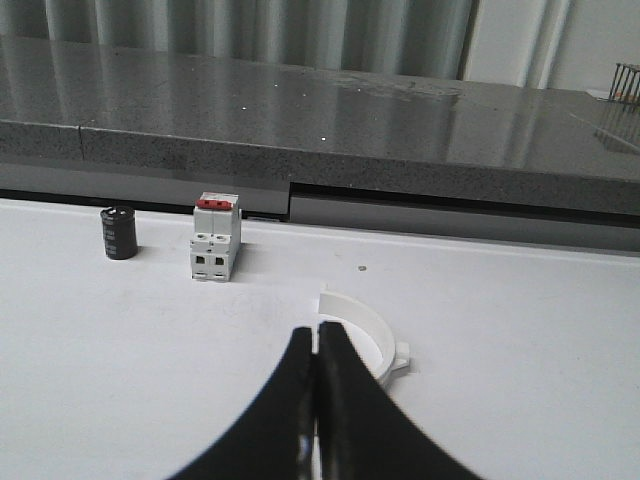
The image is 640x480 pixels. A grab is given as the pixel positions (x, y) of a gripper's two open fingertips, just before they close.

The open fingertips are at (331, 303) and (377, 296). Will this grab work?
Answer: No

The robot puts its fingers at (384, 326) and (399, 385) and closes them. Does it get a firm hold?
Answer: No

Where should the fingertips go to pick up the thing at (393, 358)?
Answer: [[358, 339], [394, 330]]

